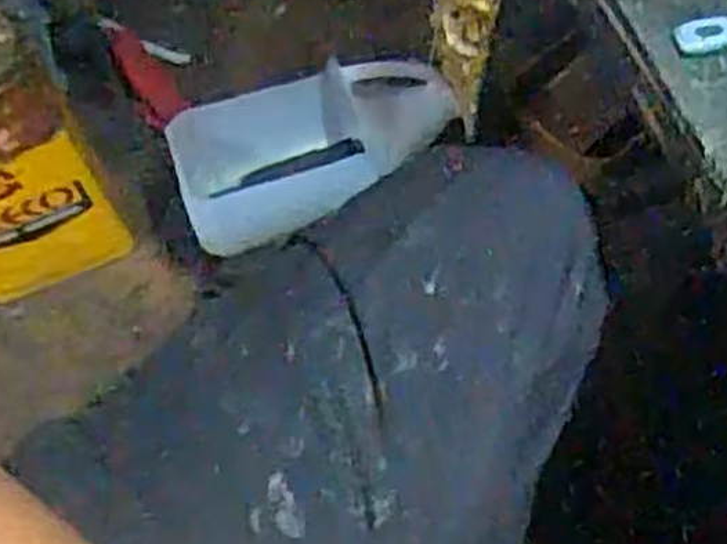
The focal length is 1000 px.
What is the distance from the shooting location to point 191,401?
0.45 m

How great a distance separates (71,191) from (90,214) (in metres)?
0.05

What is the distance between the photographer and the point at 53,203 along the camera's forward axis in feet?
3.23

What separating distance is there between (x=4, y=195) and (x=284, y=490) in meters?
0.60

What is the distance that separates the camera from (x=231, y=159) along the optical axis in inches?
38.88

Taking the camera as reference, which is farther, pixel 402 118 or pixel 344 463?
pixel 402 118

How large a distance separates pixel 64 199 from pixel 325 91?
0.883ft

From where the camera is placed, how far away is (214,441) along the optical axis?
17.42 inches

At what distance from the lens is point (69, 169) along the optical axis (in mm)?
938

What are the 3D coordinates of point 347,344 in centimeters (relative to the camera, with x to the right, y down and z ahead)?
(-0.7, 3.3, 47.0)

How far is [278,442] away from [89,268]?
68.9cm

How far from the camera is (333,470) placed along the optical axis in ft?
1.47

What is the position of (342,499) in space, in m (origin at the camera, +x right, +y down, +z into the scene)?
(-0.008, 0.098, 0.449)

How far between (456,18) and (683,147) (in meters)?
0.24

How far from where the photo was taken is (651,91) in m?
0.46

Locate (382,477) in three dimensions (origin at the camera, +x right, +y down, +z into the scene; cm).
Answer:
(0.9, 9.0, 45.3)

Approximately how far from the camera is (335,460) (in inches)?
17.69

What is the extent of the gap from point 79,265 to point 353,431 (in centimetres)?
69.6

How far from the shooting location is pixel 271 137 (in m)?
0.97

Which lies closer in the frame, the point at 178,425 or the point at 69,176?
the point at 178,425
